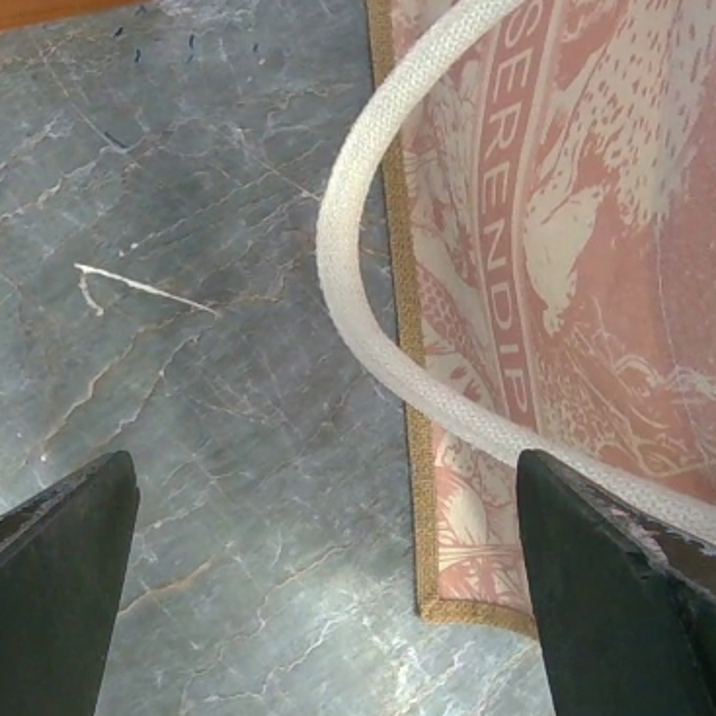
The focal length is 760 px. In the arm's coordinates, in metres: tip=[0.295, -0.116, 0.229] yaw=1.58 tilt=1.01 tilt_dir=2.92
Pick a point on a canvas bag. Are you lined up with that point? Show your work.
Canvas bag: at (619, 326)
Spot straight below the gripper: (171, 448)
Offset right in the picture ≈ 0.096 m
Offset up in the picture ≈ 0.034 m
Picture right, in the arm's axes = (cos(yaw), sin(yaw)) = (cos(1.58), sin(1.58)) = (-0.009, 1.000)
Picture up, in the arm's axes = (-sin(yaw), cos(yaw)) = (-1.000, -0.009)
Move = offset right × picture right + offset up × picture up = 0.096 × (-0.009, 1.000) + 0.034 × (-1.000, -0.009) = (-0.035, 0.096) m
Target = tip + move = (0.295, -0.116) + (-0.035, 0.096) = (0.260, -0.020) m
Length of the move = √((-0.035)² + 0.096²) = 0.102 m
Lined up (within 0.02 m)? 0.102 ≥ 0.02, so no
